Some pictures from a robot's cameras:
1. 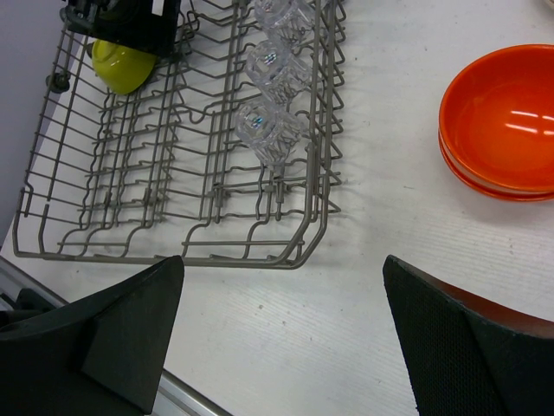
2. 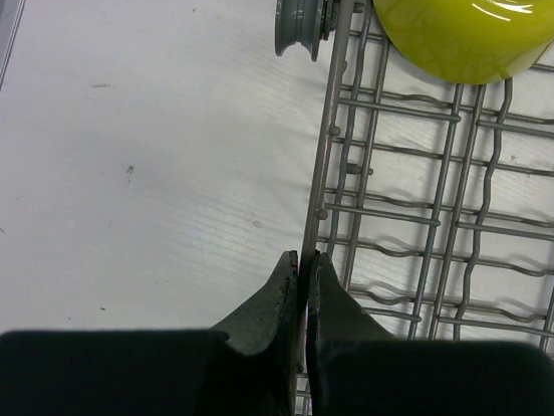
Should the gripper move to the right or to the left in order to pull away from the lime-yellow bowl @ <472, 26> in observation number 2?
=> left
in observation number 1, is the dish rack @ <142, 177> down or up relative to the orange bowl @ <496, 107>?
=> down
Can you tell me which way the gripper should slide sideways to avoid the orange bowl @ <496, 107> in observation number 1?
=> left
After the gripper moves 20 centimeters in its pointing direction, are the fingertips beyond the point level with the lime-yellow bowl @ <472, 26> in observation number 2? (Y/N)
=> Y
